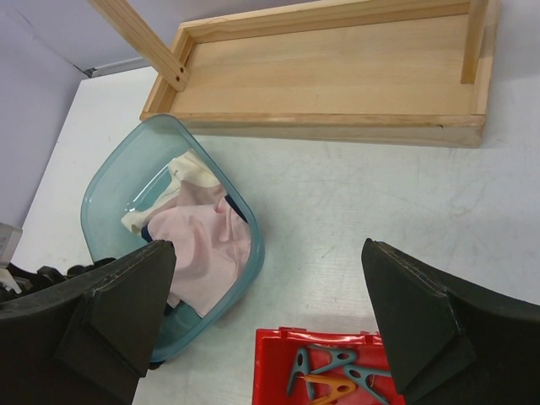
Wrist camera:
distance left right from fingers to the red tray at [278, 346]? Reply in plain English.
From here, 0.6 inches right.
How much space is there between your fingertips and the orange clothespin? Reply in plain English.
It's 12.1 inches.
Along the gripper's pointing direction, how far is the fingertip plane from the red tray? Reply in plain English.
Approx. 1.4 inches.
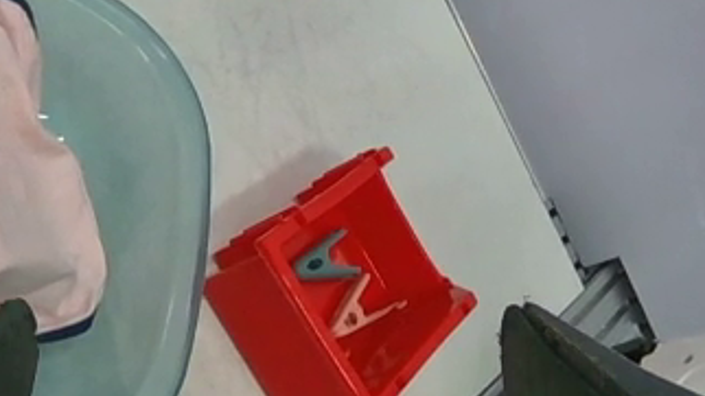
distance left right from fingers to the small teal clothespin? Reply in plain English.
From here, 0.5 inches right.
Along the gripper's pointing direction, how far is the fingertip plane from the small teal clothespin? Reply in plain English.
Approx. 10.2 inches.
